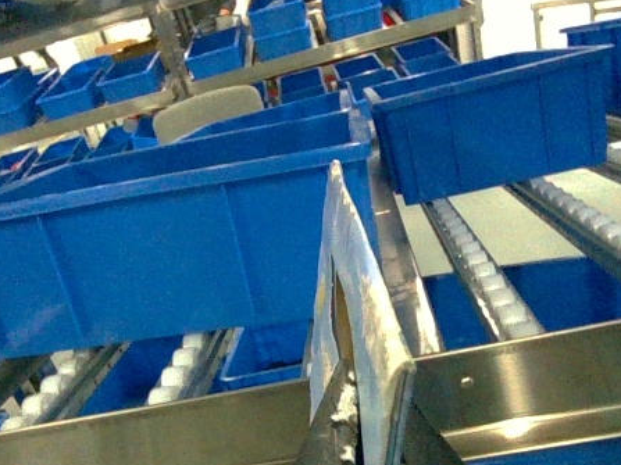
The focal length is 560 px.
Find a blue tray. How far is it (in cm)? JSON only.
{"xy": [475, 108], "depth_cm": 83.7}
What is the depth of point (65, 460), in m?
0.479
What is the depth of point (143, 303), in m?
0.589
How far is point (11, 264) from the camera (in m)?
0.582
